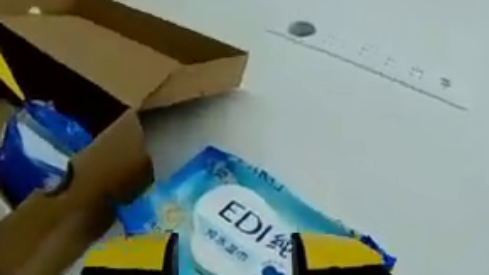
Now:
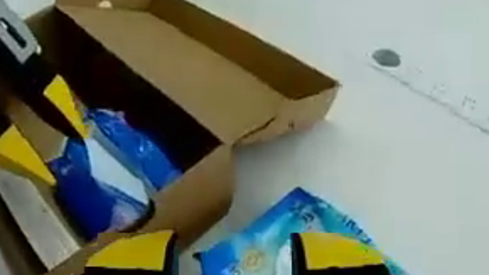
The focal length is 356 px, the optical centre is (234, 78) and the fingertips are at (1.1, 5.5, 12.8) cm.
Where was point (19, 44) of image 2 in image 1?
out of view
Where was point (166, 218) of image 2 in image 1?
[85, 178]
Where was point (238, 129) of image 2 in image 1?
[141, 94]
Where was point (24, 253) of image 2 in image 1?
out of view
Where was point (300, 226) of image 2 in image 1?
[216, 183]
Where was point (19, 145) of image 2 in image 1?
out of view
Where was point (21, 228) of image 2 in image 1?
out of view
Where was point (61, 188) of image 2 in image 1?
out of view
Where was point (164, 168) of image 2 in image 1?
[88, 143]
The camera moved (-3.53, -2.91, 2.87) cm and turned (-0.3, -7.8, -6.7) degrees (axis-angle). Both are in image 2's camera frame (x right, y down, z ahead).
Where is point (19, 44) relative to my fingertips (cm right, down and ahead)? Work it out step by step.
Match in image 1: out of view, so can't triangulate
Depth by eye ~ 19.9 cm
Right of the camera ~ -13.9 cm
Down from the camera ~ -2.2 cm
Offset = (right, down, depth) - fingertips = (-13.9, -2.2, 19.9) - (1.1, 5.5, 12.8) = (-15.0, -7.7, 7.1) cm
Is that point where the fingertips would close? no
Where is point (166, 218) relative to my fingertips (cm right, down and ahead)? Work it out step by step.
Match in image 1: (85, 178)
Lens distortion: significant, but it mostly cancels in the depth
With the camera's turn undone = (85, 178) rotated by (0.3, 7.8, 6.7) degrees = (129, 157)
Parallax in y = 157 - 218 = -61 px
Pixels from centre = 157 - 78 = 79 px
Depth = (focal length * move down - pixels from centre * move ahead) / parallax = (356 * (-2.91) - 79 * 2.87) / (-61) = (-1035.96 - 226.73) / (-61) = -1262.69 / (-61) = 20.7 cm
Right of the camera ~ -4.3 cm
Down from the camera ~ 8.8 cm
Offset = (right, down, depth) - fingertips = (-4.3, 8.8, 20.7) - (1.1, 5.5, 12.8) = (-5.4, 3.3, 7.9) cm
Is that point where the fingertips would close? no
